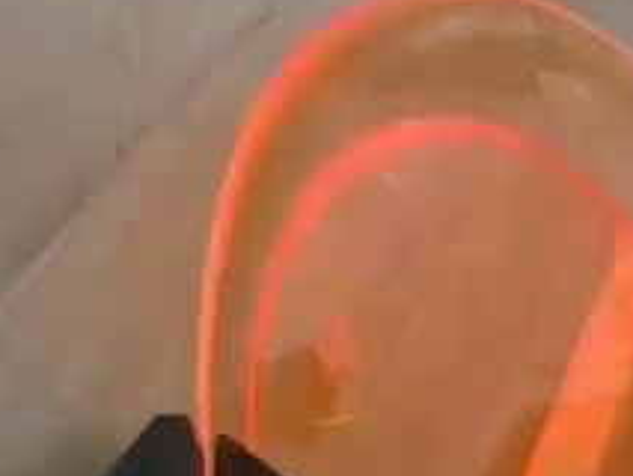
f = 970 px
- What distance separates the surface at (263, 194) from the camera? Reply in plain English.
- The distance from the camera to the surface at (263, 194) is 0.15 m.
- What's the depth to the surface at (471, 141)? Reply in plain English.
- The surface at (471, 141) has a depth from the camera of 0.18 m.
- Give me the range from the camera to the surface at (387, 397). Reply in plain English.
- Along the camera's viewing axis, the surface at (387, 397) is 0.15 m out.
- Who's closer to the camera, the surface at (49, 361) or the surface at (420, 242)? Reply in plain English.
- Looking at the surface at (49, 361) and the surface at (420, 242), the camera sits closer to the surface at (49, 361).
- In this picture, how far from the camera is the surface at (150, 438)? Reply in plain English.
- From the lens, the surface at (150, 438) is about 0.09 m away.
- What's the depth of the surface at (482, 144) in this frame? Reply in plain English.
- The surface at (482, 144) is at a depth of 0.19 m.
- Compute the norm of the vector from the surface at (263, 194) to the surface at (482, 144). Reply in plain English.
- The straight-line distance between the surface at (263, 194) and the surface at (482, 144) is 0.06 m.
